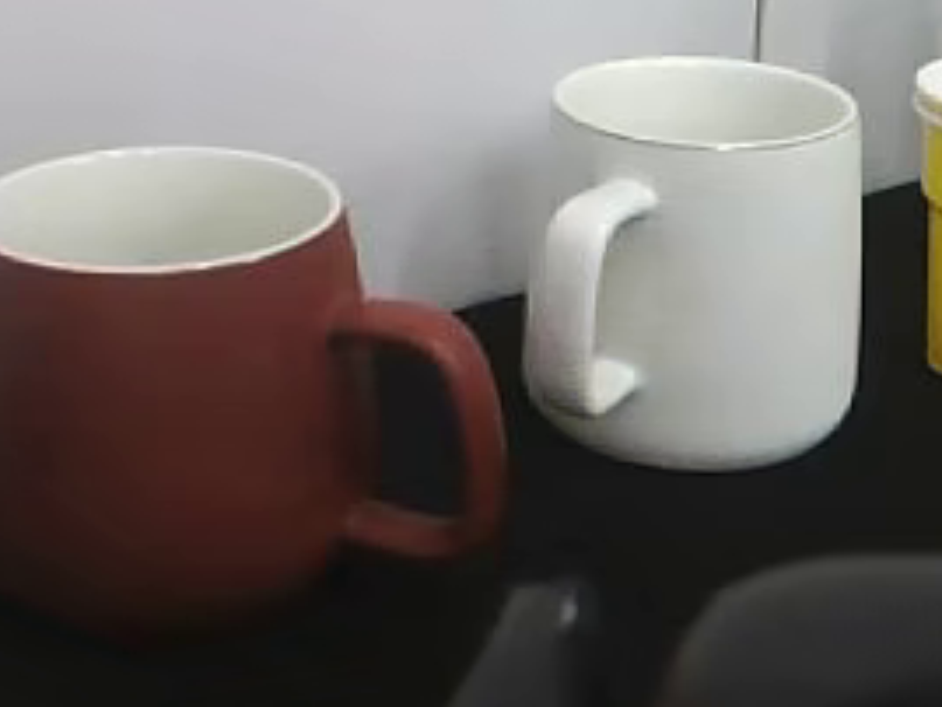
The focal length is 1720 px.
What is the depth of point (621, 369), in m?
0.42
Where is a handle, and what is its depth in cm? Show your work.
Pixel: (579, 379)
Opposite edges: (576, 414), (598, 188)
Apparent size = √((598 - 576)² + (414 - 188)²) = 227 px
True size ≈ 5.5 cm
Distance = focal length × true size / apparent size = 1720 × 5.5 / 227 = 41.7 cm
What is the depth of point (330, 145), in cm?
47.4
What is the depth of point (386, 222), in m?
0.49
